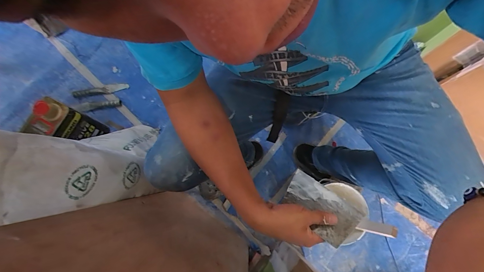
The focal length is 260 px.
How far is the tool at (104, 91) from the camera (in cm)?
100.6
